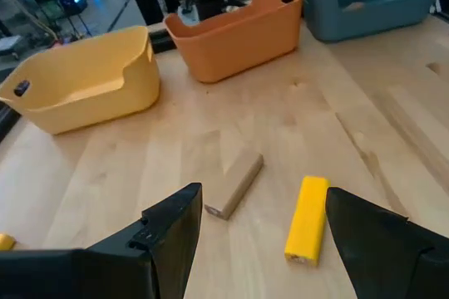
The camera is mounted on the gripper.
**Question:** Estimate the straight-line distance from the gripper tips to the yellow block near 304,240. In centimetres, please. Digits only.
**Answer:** 11.5

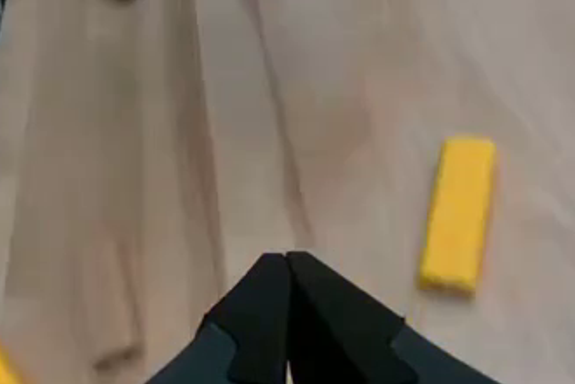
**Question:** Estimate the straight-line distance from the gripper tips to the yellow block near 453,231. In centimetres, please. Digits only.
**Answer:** 16.3

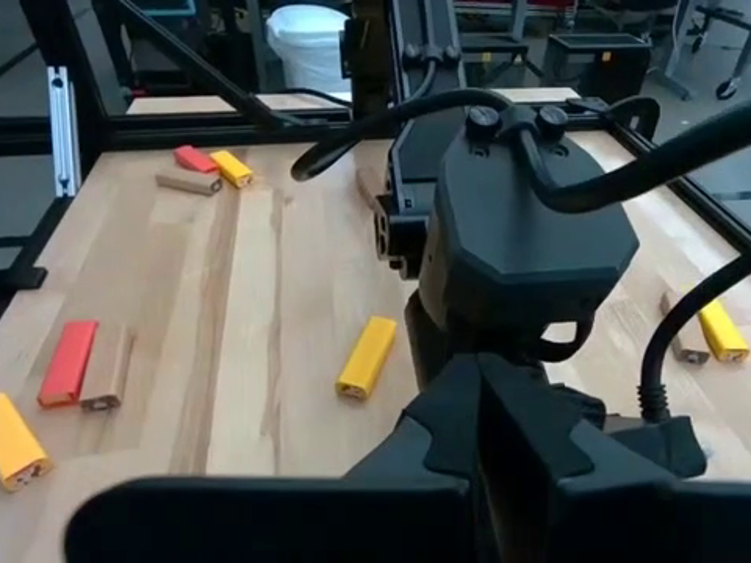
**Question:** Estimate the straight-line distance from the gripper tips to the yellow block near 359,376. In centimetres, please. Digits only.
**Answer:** 28.0

